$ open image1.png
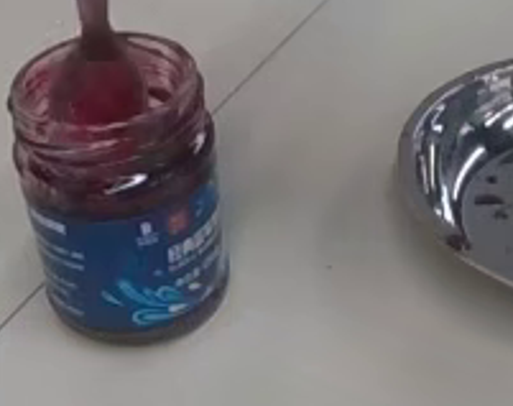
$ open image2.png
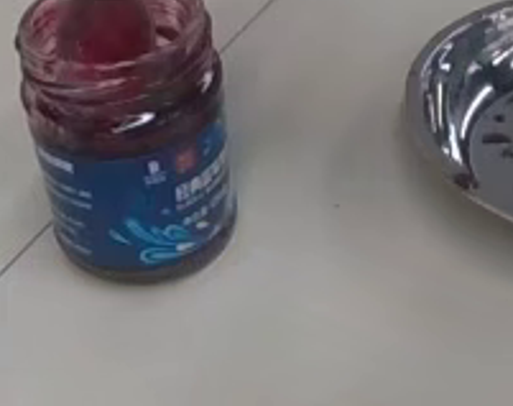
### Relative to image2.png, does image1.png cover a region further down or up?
up

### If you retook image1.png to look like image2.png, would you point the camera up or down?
down

